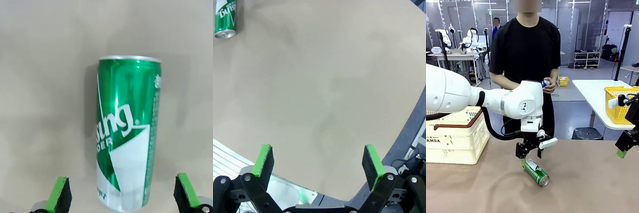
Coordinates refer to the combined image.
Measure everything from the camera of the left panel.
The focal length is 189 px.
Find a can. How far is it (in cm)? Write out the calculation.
Location: (125, 141)
Edges: (96, 133), (156, 134)
Size in pixels = sqrt((156 - 96)^2 + (134 - 133)^2) = 60 px
Actual size: about 4.7 cm
Depth = focal length * actual size / size in pixels = 189 * 4.7 / 60 = 14.8 cm
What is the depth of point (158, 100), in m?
0.142
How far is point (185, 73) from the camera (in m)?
0.177
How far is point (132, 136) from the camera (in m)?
0.135
